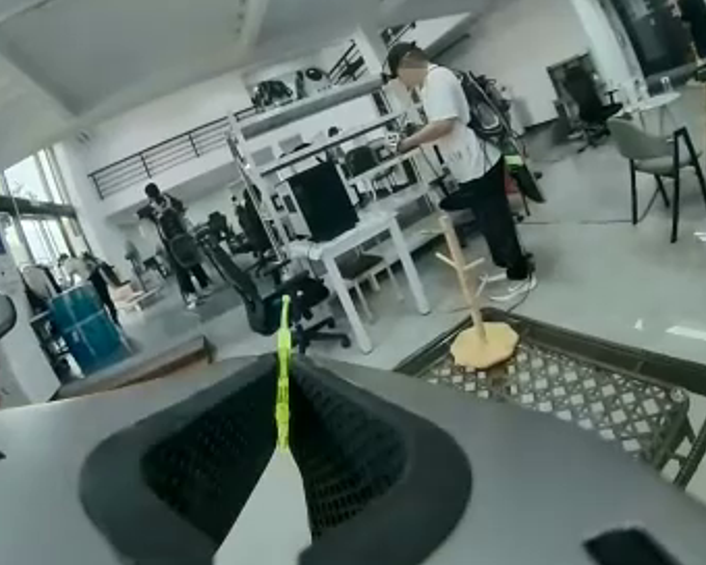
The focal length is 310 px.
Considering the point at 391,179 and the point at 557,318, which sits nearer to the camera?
the point at 557,318

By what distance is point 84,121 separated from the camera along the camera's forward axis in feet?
6.710

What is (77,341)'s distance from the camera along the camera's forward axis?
9.840 ft

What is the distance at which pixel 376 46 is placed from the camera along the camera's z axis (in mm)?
3099

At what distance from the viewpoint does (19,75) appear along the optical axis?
1.033 metres

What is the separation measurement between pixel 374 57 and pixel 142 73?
2646 mm

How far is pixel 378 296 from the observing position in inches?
110.11

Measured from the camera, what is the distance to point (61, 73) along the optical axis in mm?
1471

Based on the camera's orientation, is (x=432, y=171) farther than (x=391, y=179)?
No

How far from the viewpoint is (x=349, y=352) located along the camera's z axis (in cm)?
221.2

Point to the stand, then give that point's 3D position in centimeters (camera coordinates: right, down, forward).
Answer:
(476, 333), at (31.5, 13.5, 81.9)

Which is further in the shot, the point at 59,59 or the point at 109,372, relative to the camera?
the point at 109,372

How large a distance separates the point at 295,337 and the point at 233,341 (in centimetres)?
98.9

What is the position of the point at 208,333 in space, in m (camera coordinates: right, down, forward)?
(-1.581, 0.623, 3.327)

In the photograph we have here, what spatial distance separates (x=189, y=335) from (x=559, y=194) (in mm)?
4157

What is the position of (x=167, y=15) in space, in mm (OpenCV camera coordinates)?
(-1397, -2041, 1582)

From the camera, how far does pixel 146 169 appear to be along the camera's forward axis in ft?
18.728

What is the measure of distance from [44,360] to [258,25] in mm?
4143

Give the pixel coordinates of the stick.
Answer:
(285, 364)
